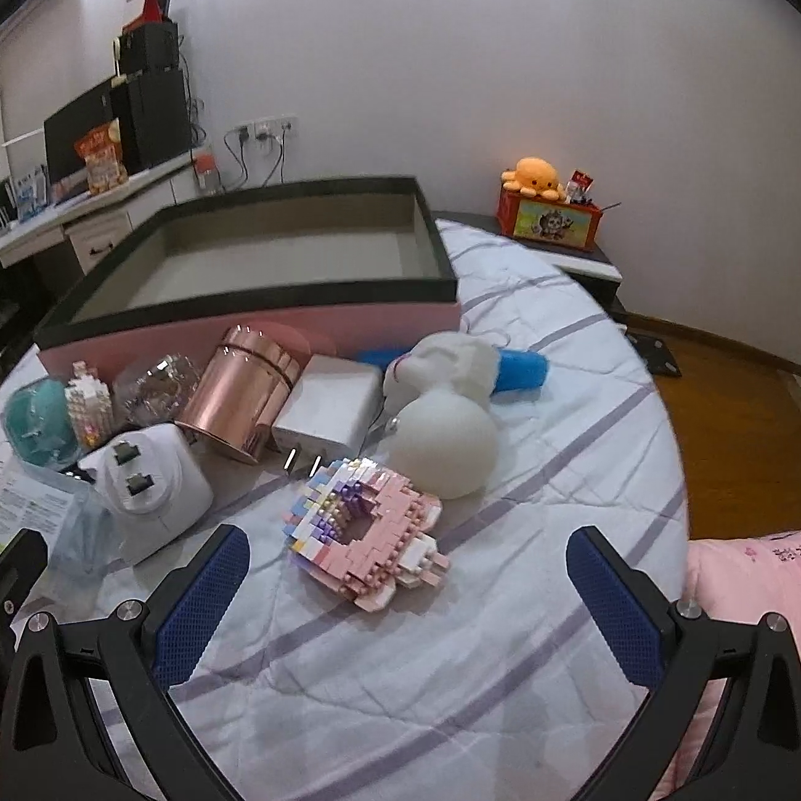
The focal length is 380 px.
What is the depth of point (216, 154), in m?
1.054
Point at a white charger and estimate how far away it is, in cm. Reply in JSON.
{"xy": [328, 409], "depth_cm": 17.1}
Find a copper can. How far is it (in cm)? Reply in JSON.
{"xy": [243, 391], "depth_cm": 15.7}
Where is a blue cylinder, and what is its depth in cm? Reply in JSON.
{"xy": [520, 369], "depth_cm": 19.6}
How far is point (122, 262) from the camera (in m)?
0.253
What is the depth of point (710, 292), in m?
1.314
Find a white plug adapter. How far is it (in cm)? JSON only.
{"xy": [146, 486], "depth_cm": 11.3}
